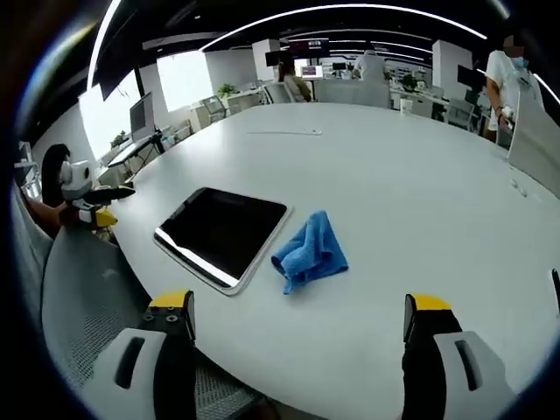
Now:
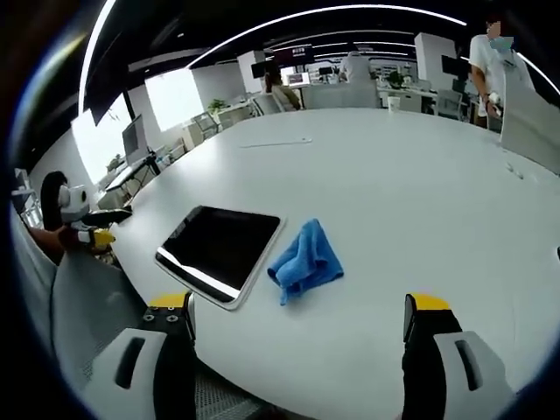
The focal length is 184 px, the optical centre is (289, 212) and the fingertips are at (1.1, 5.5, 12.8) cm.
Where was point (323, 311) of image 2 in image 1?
[325, 304]
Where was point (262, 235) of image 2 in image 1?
[267, 222]
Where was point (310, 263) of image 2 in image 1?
[316, 254]
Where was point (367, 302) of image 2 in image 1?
[369, 298]
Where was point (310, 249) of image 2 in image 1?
[317, 239]
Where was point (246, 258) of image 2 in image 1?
[247, 244]
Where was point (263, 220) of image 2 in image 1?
[269, 208]
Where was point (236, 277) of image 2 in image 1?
[235, 264]
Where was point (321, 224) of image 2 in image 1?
[328, 216]
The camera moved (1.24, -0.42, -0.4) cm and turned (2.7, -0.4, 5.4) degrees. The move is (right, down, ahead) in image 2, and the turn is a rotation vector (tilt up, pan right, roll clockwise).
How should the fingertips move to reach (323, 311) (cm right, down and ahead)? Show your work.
Match in image 1: (325, 304)
Lens distortion: too large to triangulate
Depth by eye ≈ 17.2 cm
Right of the camera ≈ 3.5 cm
Down from the camera ≈ 10.5 cm
Offset = (right, down, depth) − fingertips = (3.5, 10.5, 17.2) − (1.1, 5.5, 12.8) = (2.4, 5.0, 4.4) cm
Would the fingertips close on that exact spot? no
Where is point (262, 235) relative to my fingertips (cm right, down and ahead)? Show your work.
Match in image 1: (267, 222)
Lens distortion: small
With the camera's turn undone = (267, 222) rotated by (-2.7, 0.4, -5.4) degrees = (270, 233)
Disparity in x = 270 − 262 = 8 px, too small to triangulate
Depth by eye ≈ 26.8 cm
Right of the camera ≈ -4.1 cm
Down from the camera ≈ 3.4 cm
Offset = (right, down, depth) − fingertips = (-4.1, 3.4, 26.8) − (1.1, 5.5, 12.8) = (-5.2, -2.1, 14.0) cm
Would the fingertips close on that exact spot? no
